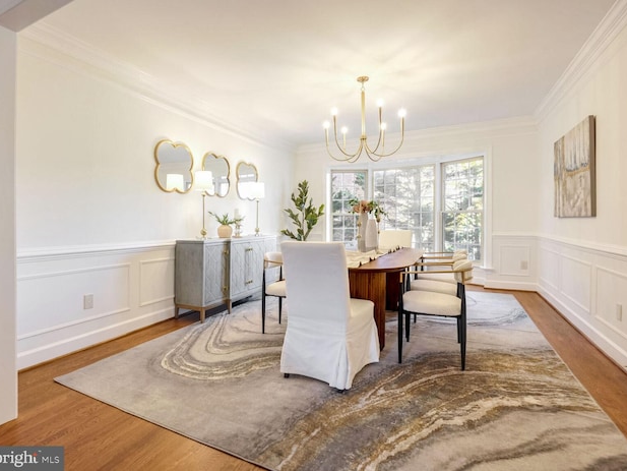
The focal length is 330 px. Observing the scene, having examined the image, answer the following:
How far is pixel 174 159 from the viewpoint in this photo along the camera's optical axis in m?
3.64

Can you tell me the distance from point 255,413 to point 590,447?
1642mm

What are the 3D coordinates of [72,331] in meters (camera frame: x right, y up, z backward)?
(-1.99, -0.79, -2.69)

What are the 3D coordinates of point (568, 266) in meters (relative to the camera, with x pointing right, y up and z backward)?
(2.73, -0.33, -3.50)

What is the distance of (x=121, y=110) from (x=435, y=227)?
4.81 meters

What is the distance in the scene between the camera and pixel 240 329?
3.27 metres

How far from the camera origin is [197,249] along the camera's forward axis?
11.5 ft

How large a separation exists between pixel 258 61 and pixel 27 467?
3.11 metres

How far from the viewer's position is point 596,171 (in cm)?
281

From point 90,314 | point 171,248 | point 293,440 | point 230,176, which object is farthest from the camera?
point 230,176

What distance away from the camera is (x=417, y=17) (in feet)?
7.62

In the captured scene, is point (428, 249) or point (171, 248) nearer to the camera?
point (171, 248)

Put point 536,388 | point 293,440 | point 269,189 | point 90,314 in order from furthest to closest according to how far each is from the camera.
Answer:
1. point 269,189
2. point 90,314
3. point 536,388
4. point 293,440

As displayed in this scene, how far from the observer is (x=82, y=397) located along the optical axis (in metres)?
1.99

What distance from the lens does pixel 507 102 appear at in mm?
4110

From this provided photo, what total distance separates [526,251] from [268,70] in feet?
14.3

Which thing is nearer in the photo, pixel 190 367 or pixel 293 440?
pixel 293 440

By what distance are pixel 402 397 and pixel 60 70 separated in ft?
11.4

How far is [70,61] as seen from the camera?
2645mm

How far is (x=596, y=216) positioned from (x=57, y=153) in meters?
4.48

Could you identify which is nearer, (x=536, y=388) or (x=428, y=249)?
(x=536, y=388)

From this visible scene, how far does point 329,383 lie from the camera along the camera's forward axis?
2066 mm

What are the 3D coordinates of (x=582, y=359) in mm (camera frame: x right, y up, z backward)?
(2089, -963, -2535)
